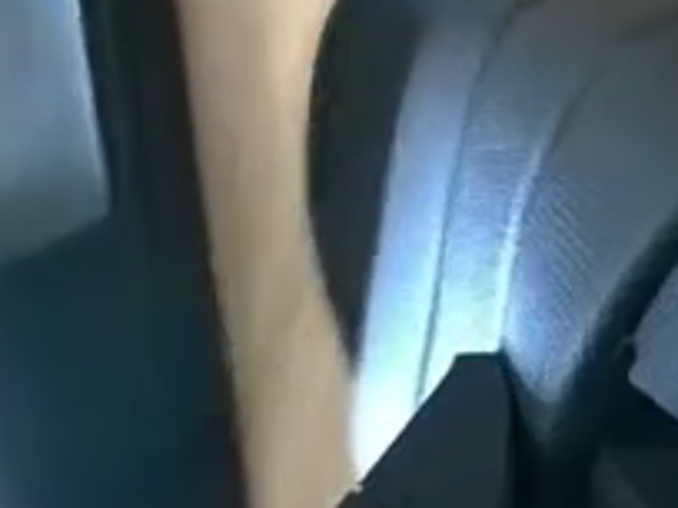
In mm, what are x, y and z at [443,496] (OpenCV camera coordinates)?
(7, 16, 72)

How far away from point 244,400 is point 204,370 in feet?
0.037

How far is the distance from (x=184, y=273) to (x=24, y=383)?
0.129 ft

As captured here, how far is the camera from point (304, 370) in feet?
0.745

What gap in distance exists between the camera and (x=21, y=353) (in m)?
0.215

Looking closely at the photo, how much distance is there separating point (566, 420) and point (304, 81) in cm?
14.6

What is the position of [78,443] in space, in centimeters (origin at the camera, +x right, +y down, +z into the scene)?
(-5.1, 3.7, 22.1)

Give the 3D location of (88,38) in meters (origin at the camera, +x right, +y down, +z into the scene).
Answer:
(-0.051, -0.044, 0.225)

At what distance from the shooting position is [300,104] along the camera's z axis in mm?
223

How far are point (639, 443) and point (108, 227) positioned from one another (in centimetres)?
15.9

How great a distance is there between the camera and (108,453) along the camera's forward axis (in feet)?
0.734

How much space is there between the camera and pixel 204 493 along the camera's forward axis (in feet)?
0.770

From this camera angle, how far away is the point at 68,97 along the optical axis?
0.762ft

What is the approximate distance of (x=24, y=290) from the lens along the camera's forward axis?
21.4 cm

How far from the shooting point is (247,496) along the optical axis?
0.789 ft

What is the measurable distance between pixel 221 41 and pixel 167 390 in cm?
7.6

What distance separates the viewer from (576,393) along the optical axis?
8.8 cm

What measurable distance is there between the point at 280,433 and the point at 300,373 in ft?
0.048
